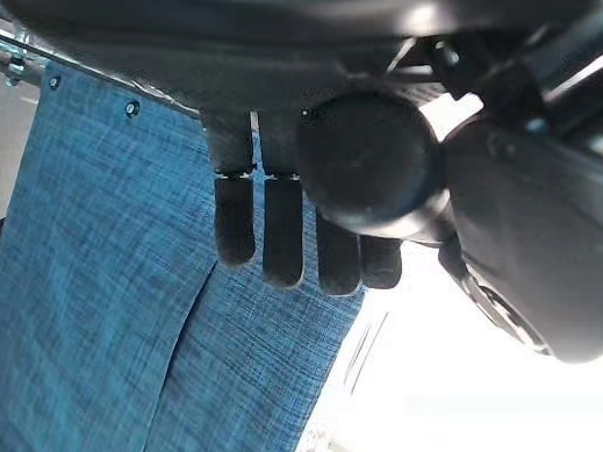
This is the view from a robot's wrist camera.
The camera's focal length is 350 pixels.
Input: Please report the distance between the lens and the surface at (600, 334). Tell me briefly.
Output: Its depth is about 61 mm.
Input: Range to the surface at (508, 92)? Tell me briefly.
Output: It's roughly 59 mm from the lens.
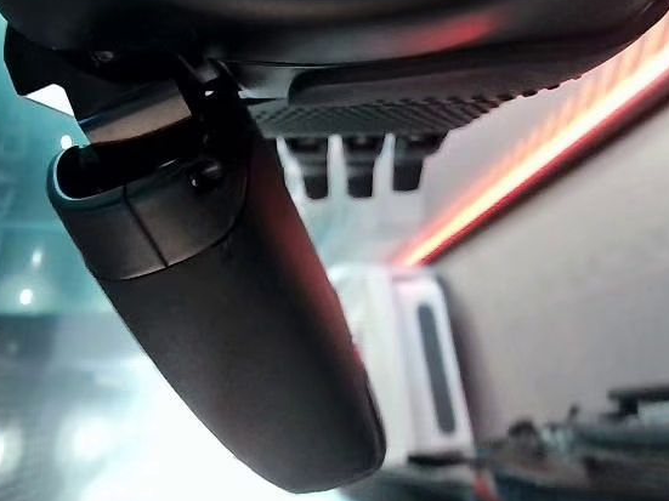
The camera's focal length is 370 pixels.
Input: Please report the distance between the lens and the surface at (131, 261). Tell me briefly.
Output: Its depth is about 63 mm.
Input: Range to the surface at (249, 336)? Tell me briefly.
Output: It's roughly 76 mm from the lens.
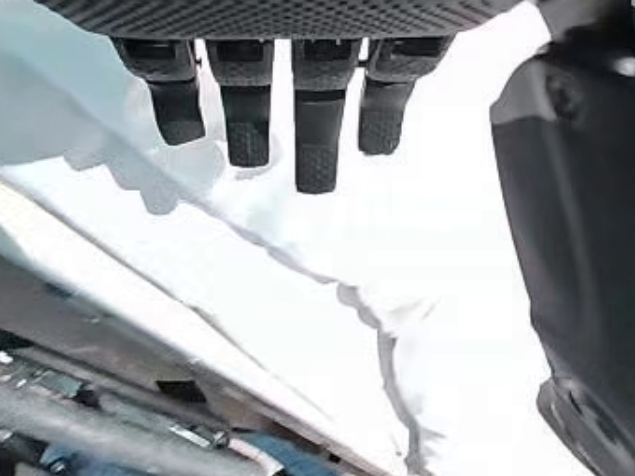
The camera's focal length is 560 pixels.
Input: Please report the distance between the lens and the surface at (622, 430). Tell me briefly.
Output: Its depth is about 85 mm.
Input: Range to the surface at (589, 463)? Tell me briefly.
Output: It's roughly 94 mm from the lens.
